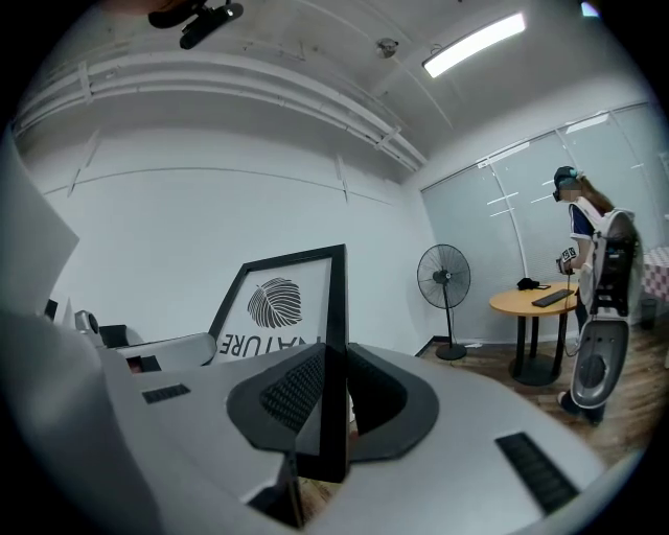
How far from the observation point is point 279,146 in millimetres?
1218

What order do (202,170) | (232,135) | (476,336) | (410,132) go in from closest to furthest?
(202,170) → (232,135) → (476,336) → (410,132)

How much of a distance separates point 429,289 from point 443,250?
22.40 inches

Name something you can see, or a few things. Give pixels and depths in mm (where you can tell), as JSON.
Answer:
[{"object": "standing fan", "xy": [444, 277], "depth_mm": 1736}, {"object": "person", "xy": [585, 226]}]

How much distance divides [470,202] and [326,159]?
189.8 cm

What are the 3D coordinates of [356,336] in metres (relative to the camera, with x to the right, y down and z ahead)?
(0.196, 0.627, 1.334)

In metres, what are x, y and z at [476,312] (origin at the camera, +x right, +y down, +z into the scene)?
(1.942, 0.638, 1.705)

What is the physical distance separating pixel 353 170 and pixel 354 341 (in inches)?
73.33

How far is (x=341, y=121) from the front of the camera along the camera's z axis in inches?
47.89

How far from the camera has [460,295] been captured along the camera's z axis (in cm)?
168.4

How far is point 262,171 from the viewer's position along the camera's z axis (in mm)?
1091

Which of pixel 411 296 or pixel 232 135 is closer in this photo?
pixel 232 135

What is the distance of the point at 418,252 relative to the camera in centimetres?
226.2

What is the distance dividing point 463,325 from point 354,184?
2.433m

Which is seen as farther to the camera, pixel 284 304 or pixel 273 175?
pixel 273 175

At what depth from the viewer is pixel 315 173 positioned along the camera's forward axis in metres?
1.383

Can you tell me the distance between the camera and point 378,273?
5.370ft

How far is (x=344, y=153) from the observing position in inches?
67.72
